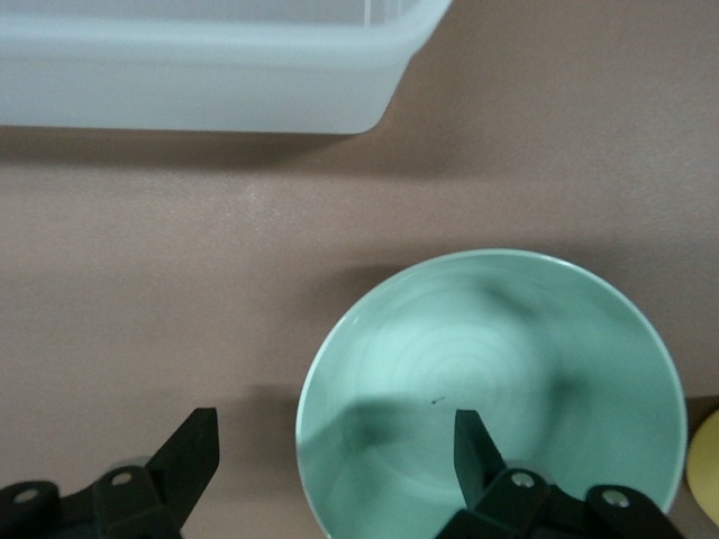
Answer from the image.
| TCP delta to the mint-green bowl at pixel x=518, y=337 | right: 0.073 meters, up: 0.036 meters, forward: 0.014 meters |
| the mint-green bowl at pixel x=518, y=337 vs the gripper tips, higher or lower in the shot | higher |
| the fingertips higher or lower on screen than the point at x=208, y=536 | higher |
